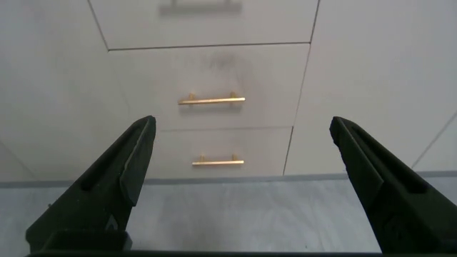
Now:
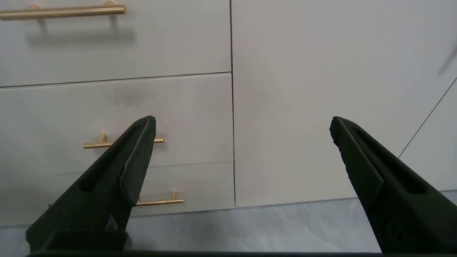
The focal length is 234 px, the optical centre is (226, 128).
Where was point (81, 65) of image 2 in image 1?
[194, 32]
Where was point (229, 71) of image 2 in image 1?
[308, 42]
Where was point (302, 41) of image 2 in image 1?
[372, 15]
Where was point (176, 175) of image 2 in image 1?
[239, 138]
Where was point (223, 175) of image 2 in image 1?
[280, 141]
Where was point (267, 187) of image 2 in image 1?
[314, 156]
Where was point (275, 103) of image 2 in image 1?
[338, 71]
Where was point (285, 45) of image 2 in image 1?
[357, 19]
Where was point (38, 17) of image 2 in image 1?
out of view
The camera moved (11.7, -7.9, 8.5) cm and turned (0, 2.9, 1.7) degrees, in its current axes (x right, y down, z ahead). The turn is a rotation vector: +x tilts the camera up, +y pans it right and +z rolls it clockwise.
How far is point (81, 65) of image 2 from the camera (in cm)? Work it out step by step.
Same point in image 1: (194, 32)
Lens distortion: small
Without the rotation = (194, 32) rotated by (0, -2.9, -1.7) degrees = (179, 32)
Parallax in x = 179 - 81 = 98 px
Pixels from centre = 179 - 226 = -47 px
Depth = (focal length * move right - pixels from centre * move ahead) / parallax = (234 * 11.7 - (-47) * 8.5) / 98 = (2737.8 - (-399.5)) / 98 = 3137.3 / 98 = 32.0 cm
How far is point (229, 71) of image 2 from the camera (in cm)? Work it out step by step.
Same point in image 1: (308, 42)
Lens distortion: small
Without the rotation = (308, 42) rotated by (0, -2.9, -1.7) degrees = (292, 41)
Parallax in x = 292 - 229 = 63 px
Pixels from centre = 292 - 226 = 66 px
Depth = (focal length * move right - pixels from centre * move ahead) / parallax = (234 * 11.7 - 66 * 8.5) / 63 = (2737.8 - 561) / 63 = 2176.8 / 63 = 34.6 cm
